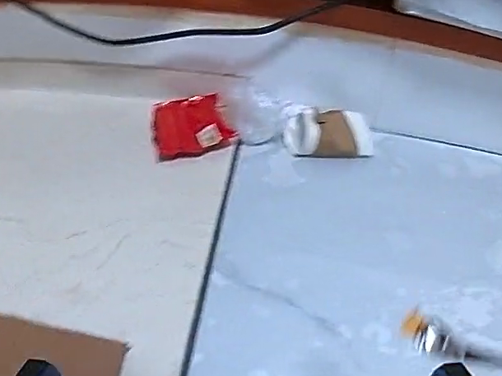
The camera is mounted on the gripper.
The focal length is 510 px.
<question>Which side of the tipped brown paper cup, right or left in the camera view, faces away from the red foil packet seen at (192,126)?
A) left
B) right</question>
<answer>B) right</answer>
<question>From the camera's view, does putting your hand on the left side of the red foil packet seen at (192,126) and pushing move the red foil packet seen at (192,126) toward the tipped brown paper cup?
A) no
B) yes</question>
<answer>B) yes</answer>
